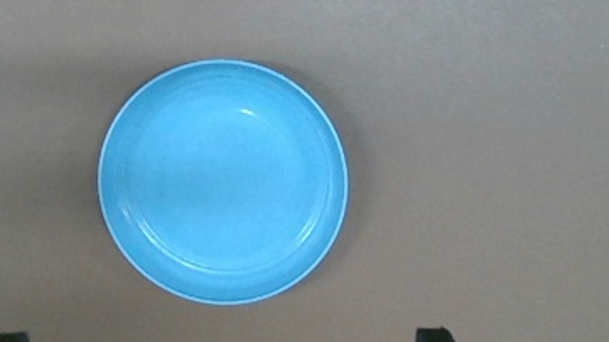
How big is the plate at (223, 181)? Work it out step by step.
Actual size ≈ 19.7 cm
Opposite edges: (98, 181), (346, 181)
Size in the image = 346 − 98 = 248 px
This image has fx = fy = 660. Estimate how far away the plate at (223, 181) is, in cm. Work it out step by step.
Depth = focal length × actual size / size in the image = 660 × 19.7 / 248 = 52.4 cm
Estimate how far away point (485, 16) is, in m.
0.514
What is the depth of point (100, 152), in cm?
54.1
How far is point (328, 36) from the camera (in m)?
0.522
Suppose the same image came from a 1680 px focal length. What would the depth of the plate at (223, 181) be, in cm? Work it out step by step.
Depth = focal length × actual size / size in the image = 1680 × 19.7 / 248 = 133.5 cm
